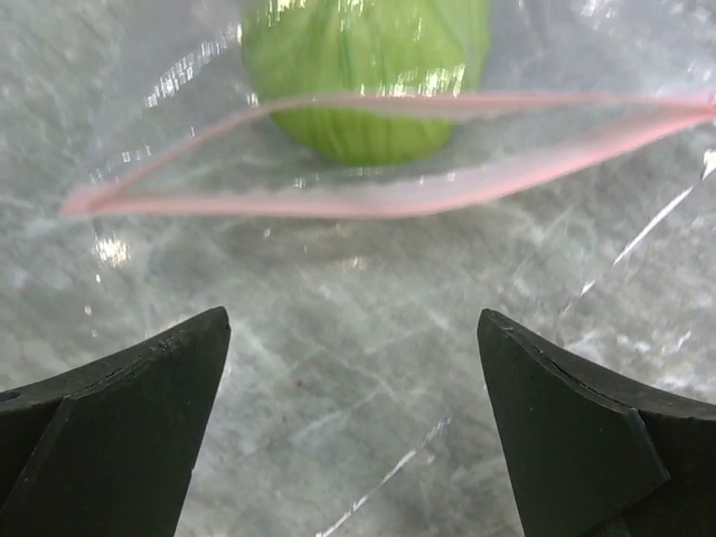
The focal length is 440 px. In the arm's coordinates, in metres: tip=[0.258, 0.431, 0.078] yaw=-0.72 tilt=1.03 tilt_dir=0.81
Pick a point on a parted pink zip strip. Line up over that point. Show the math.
Parted pink zip strip: at (429, 195)
Spot straight below the gripper: (347, 324)
Gap right in the picture ≈ 0.041 m
Gap up in the picture ≈ 0.065 m
Picture right, in the arm's axes = (cos(yaw), sin(yaw)) = (cos(-0.72), sin(-0.72)) = (0.752, -0.659)
Picture up, in the arm's axes = (-sin(yaw), cos(yaw)) = (0.659, 0.752)
Move = gap right × picture right + gap up × picture up = 0.041 × (0.752, -0.659) + 0.065 × (0.659, 0.752) = (0.074, 0.022) m
New position = tip + move = (0.258, 0.431) + (0.074, 0.022) = (0.332, 0.453) m
Distance to move = √(0.074² + 0.022²) = 0.077 m
Lined up before moving (within 0.02 m)? 0.077 ≥ 0.02, so no
